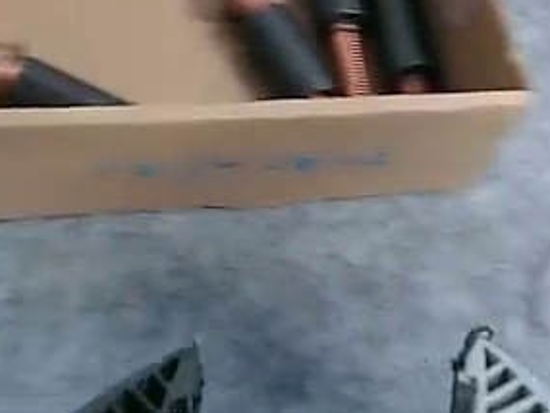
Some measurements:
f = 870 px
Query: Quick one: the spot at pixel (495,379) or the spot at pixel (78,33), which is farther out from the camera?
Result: the spot at pixel (78,33)
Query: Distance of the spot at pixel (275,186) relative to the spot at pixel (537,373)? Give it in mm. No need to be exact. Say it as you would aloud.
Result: ninety-four millimetres
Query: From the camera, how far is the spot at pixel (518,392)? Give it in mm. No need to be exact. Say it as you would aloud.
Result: one hundred fifteen millimetres
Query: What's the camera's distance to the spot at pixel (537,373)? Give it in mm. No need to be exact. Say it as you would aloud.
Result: two hundred fifty-five millimetres
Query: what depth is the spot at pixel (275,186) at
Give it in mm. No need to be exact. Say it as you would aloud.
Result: two hundred fifty-three millimetres
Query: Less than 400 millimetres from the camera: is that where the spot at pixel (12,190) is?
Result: yes
